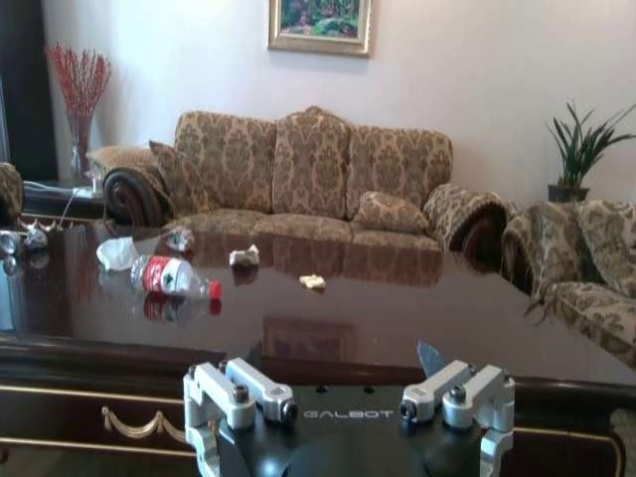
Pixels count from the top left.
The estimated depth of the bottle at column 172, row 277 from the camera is 0.77m.
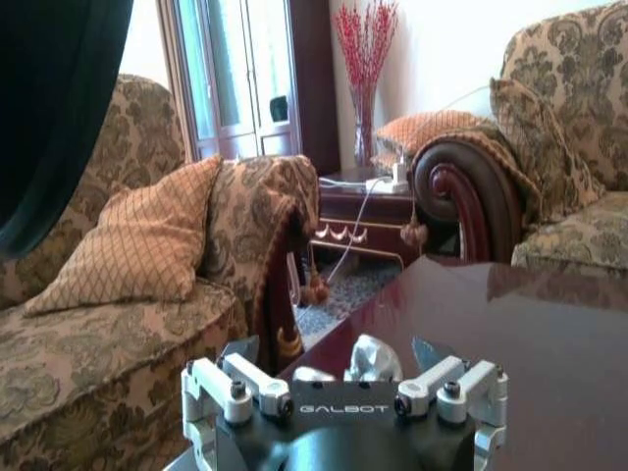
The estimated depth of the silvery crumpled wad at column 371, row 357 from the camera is 0.29m.
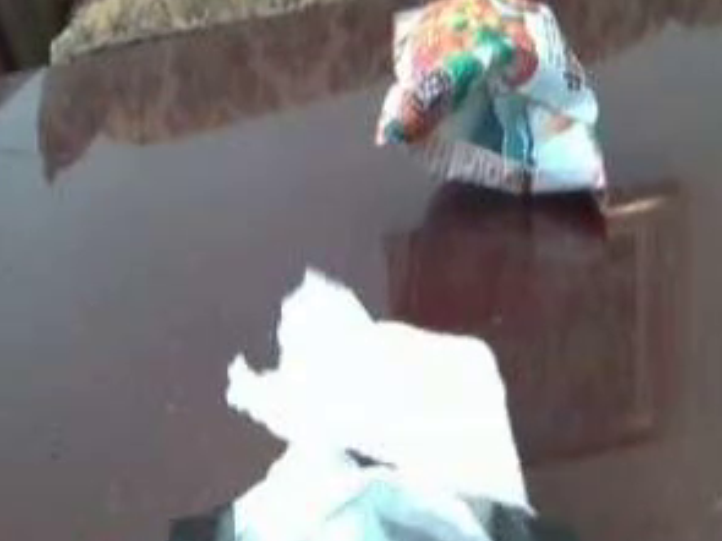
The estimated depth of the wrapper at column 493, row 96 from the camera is 0.35m.
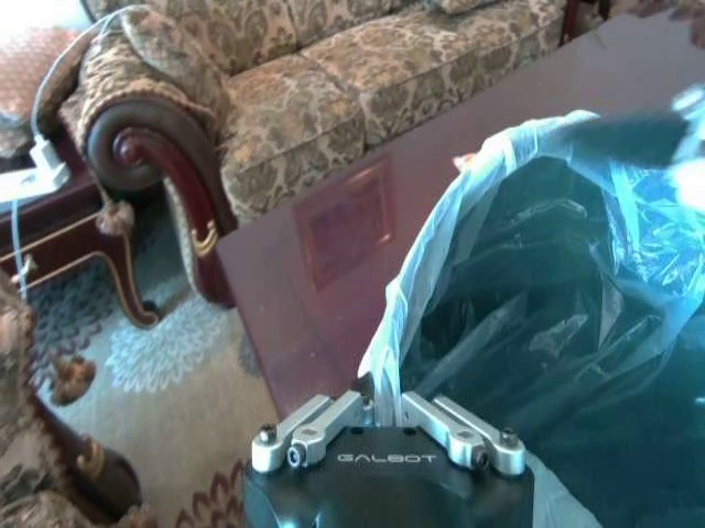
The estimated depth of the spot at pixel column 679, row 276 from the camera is 0.24m.
